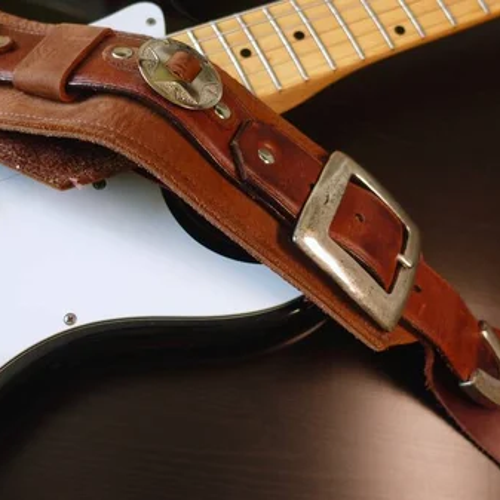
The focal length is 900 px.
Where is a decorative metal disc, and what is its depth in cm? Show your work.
Position in the image: (174, 85)
Endpoints: (140, 49), (218, 101)
Size in the image = √((218 - 140)² + (101 - 49)²) = 94 px
True size ≈ 4.5 cm
Depth = focal length × true size / size in the image = 900 × 4.5 / 94 = 43.1 cm
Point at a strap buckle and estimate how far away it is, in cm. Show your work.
Position in the image: (343, 260)
Endpoints: (321, 174), (396, 324)
Size in the image = √((396 - 321)² + (324 - 174)²) = 168 px
True size ≈ 8.0 cm
Depth = focal length × true size / size in the image = 900 × 8.0 / 168 = 42.9 cm
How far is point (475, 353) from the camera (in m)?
0.463
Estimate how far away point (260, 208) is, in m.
0.429
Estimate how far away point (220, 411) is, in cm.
47.1
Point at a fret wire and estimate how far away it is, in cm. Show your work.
Position in the image: (260, 54)
Endpoints: (236, 15), (281, 89)
Size in the image = √((281 - 236)² + (89 - 15)²) = 87 px
True size ≈ 5.0 cm
Depth = focal length × true size / size in the image = 900 × 5.0 / 87 = 51.7 cm
